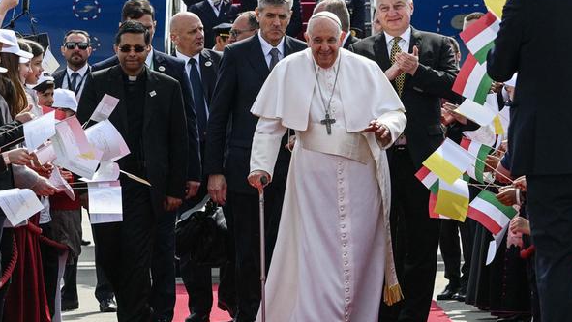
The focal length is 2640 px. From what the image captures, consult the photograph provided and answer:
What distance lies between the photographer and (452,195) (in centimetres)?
1388

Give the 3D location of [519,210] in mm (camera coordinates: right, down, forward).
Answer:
(1233, 261, 13975)

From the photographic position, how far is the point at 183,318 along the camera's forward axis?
756 inches

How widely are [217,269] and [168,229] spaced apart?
25.8 feet

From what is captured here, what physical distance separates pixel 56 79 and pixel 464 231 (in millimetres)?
3858

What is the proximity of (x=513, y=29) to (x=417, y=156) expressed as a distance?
4.58m

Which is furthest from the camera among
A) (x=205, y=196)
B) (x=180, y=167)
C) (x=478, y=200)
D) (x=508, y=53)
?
(x=205, y=196)

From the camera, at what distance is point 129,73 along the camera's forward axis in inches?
651

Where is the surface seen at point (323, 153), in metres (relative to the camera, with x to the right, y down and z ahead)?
(0.21, -0.04, 14.66)

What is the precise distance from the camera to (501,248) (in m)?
17.5

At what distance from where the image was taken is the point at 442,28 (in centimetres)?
3498

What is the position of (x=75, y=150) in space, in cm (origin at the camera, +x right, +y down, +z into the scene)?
(-110, -6, 1382)

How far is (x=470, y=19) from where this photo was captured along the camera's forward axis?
21.5 m

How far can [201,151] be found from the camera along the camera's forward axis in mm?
20588

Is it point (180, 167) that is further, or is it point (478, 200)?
point (180, 167)

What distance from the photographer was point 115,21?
35.6m

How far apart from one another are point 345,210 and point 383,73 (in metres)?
1.16

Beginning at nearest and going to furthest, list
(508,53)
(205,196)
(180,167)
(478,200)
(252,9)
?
1. (508,53)
2. (478,200)
3. (180,167)
4. (205,196)
5. (252,9)

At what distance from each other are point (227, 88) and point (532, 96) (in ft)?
20.3

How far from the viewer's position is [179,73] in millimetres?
17870

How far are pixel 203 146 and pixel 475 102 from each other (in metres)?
7.00

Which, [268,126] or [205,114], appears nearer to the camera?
[268,126]
